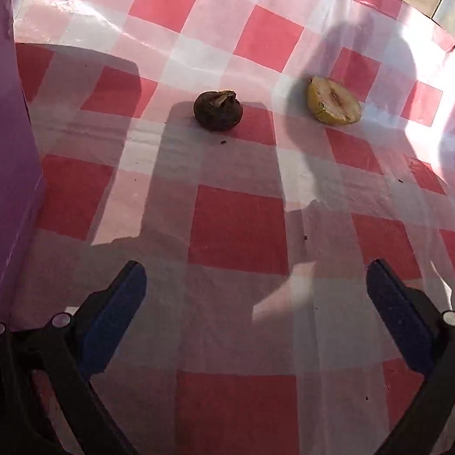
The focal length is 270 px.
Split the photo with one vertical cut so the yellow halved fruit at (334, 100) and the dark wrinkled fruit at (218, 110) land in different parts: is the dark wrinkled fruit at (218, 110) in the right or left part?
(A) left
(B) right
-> (A)
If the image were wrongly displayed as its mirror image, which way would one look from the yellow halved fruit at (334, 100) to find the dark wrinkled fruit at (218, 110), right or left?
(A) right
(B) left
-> (A)
